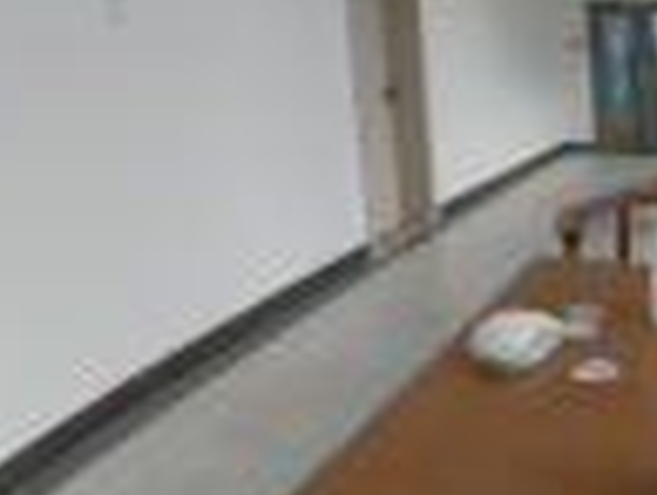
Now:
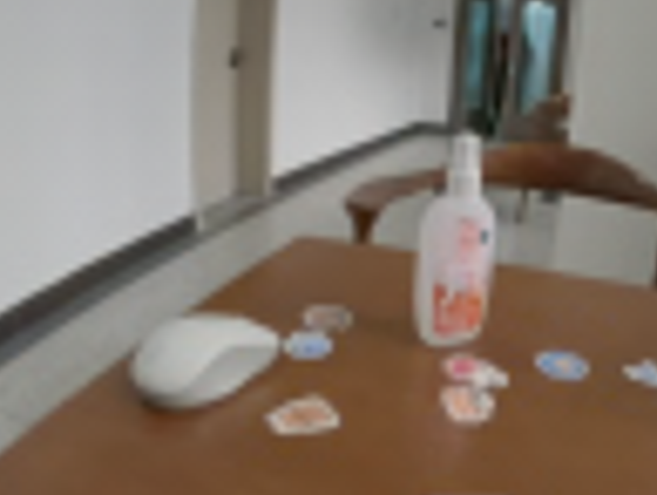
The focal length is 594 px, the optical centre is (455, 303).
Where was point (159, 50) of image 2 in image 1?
[322, 93]
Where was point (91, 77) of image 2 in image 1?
[263, 122]
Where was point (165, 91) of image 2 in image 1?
[332, 130]
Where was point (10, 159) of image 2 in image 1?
[195, 199]
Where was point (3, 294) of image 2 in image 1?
[196, 323]
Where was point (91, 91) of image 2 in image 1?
[264, 134]
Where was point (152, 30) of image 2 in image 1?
[313, 74]
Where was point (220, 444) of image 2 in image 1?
[547, 389]
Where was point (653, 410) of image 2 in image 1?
out of view
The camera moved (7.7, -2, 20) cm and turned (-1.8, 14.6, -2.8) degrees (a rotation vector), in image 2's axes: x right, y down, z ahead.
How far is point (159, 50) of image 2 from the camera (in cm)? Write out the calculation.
Match in image 1: (322, 93)
Lens distortion: too large to triangulate
Depth by eye: about 236.5 cm
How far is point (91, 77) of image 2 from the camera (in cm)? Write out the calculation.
Match in image 1: (263, 122)
Lens distortion: too large to triangulate
Depth by eye: about 196.2 cm
